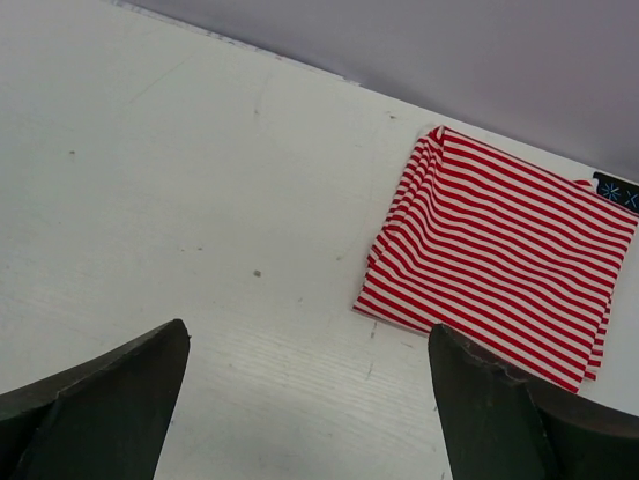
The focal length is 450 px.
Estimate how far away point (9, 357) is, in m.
0.37
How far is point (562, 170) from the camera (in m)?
0.45
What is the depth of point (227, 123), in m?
0.43
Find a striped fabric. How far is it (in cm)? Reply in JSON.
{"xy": [502, 249], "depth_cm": 40.1}
